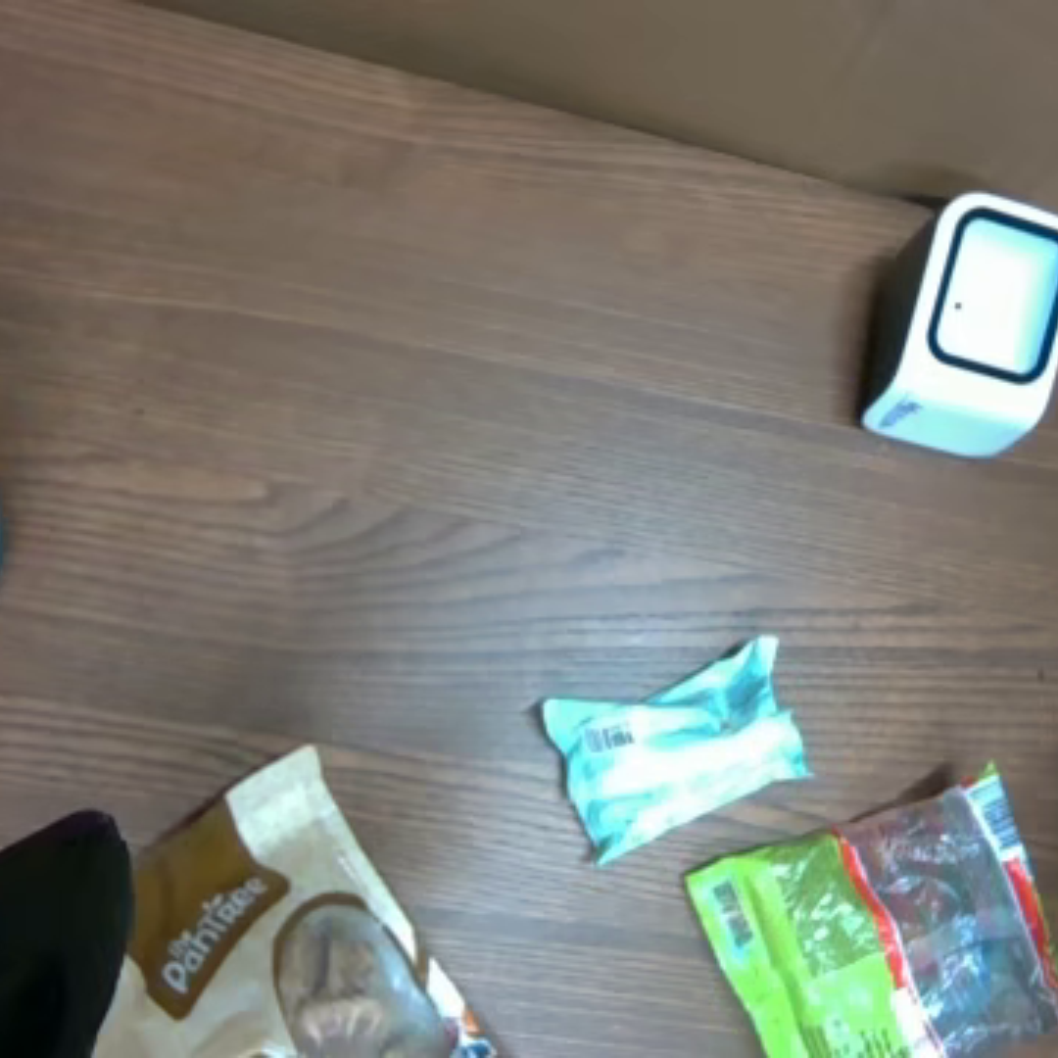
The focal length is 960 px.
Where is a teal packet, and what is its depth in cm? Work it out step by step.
Position in the image: (668, 753)
Opposite edges: (568, 784), (790, 717)
Apparent span = √((790 − 568)² + (784 − 717)²) = 232 px
True span ≈ 12.3 cm
Depth = focal length × true span / apparent span = 960 × 12.3 / 232 = 50.9 cm
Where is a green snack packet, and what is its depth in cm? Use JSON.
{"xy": [871, 921], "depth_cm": 49.9}
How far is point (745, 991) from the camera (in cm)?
48.3
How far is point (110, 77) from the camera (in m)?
0.511
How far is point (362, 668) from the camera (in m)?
0.478
